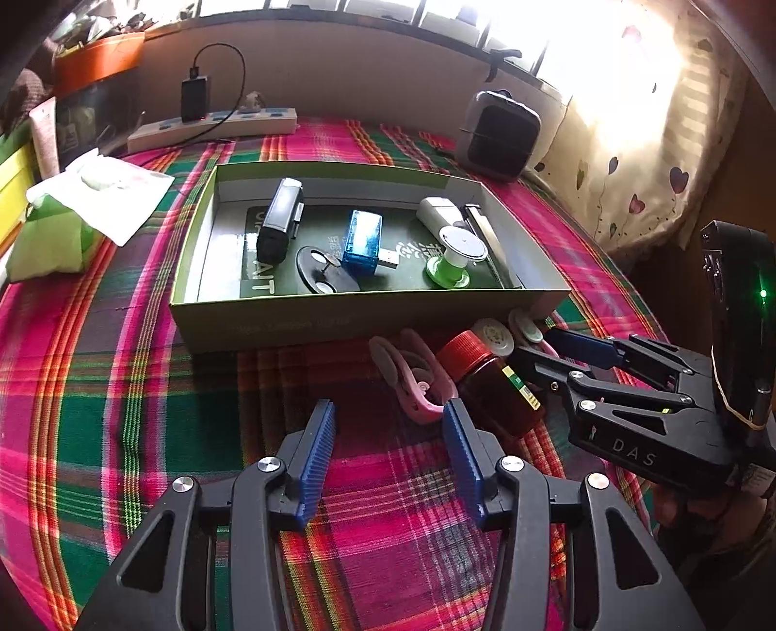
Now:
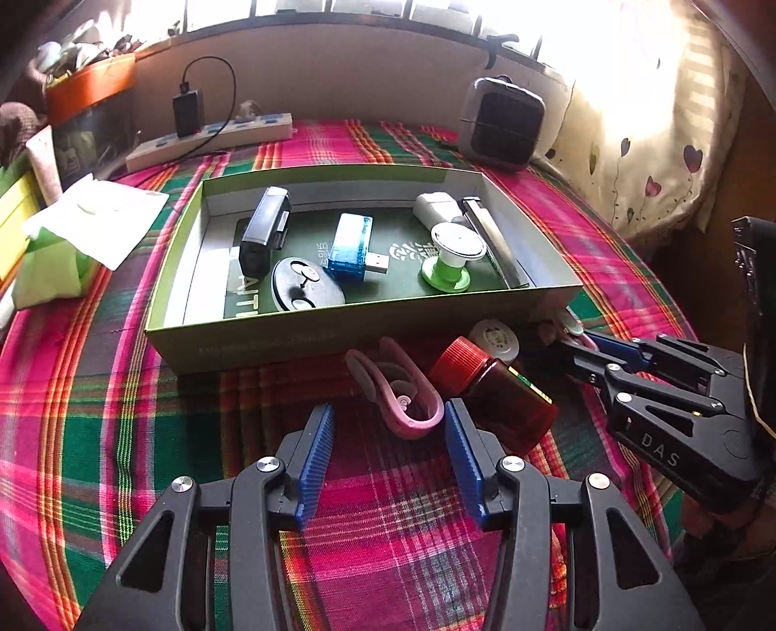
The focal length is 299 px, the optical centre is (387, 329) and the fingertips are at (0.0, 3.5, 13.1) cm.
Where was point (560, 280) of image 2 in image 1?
[551, 284]
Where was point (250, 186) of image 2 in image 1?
[263, 175]
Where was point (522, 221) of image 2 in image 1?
[516, 229]
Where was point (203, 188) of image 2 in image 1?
[217, 173]
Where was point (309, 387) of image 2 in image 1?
[327, 370]
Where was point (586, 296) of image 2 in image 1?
[571, 302]
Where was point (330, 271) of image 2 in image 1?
[344, 262]
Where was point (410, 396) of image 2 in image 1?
[428, 383]
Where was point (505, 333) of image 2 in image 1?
[502, 331]
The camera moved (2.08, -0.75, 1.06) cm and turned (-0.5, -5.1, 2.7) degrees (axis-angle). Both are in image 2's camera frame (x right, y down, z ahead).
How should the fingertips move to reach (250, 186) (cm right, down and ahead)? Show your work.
Same point in image 1: (263, 175)
Lens distortion: significant, but it mostly cancels in the depth
Without the rotation = (263, 175) rotated by (0.5, 5.1, -2.7) degrees = (286, 182)
Parallax in x = 286 - 250 = 36 px
Pixels from centre = 286 - 387 = -101 px
Depth = (focal length * move right - pixels from centre * move ahead) / parallax = (299 * 2.08 - (-101) * 1.06) / 36 = (621.92 - (-107.06)) / 36 = 728.98 / 36 = 20.2 cm
Right of the camera: about -10.9 cm
Down from the camera: about -11.5 cm
Offset = (right, down, depth) - fingertips = (-10.9, -11.5, 20.2) - (0.0, 3.5, 13.1) = (-10.9, -15.0, 7.1) cm
Is that point where the fingertips would close? no
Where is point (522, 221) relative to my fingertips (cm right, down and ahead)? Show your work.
Same point in image 1: (516, 229)
Lens distortion: significant, but it mostly cancels in the depth
Without the rotation = (516, 229) rotated by (0.5, 5.1, -2.7) degrees = (544, 215)
Parallax in x = 544 - 522 = 22 px
Pixels from centre = 544 - 387 = 157 px
Depth = (focal length * move right - pixels from centre * move ahead) / parallax = (299 * 2.08 - 157 * 1.06) / 22 = (621.92 - 166.42) / 22 = 455.5 / 22 = 20.7 cm
Right of the camera: about 10.6 cm
Down from the camera: about -8.5 cm
Offset = (right, down, depth) - fingertips = (10.6, -8.5, 20.7) - (0.0, 3.5, 13.1) = (10.6, -12.0, 7.6) cm
Is that point where the fingertips would close? no
